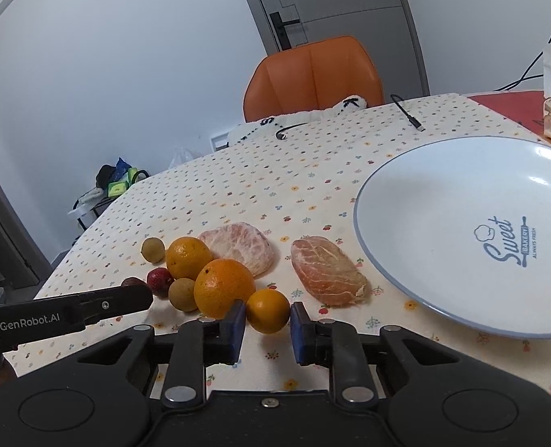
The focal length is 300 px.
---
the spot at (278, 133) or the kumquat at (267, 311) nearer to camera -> kumquat at (267, 311)
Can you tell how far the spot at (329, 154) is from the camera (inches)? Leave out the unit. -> 15.1
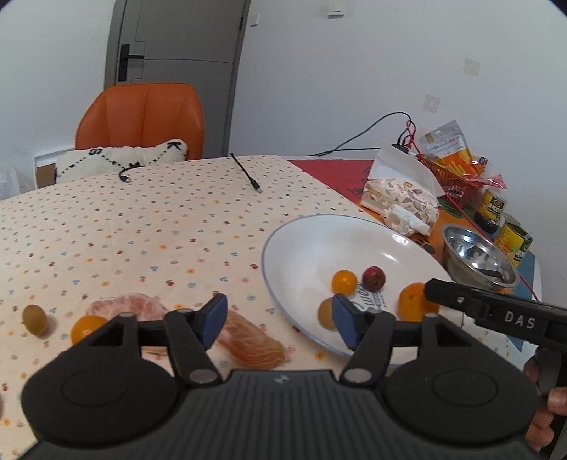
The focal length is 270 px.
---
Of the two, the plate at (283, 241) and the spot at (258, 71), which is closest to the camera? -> plate at (283, 241)
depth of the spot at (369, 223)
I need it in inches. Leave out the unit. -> 12.6
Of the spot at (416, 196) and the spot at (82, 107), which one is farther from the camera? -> spot at (82, 107)
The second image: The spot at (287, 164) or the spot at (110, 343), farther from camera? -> spot at (287, 164)
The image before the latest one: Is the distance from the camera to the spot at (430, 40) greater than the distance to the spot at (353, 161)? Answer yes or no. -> yes
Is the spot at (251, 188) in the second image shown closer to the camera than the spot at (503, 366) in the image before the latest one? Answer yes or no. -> no
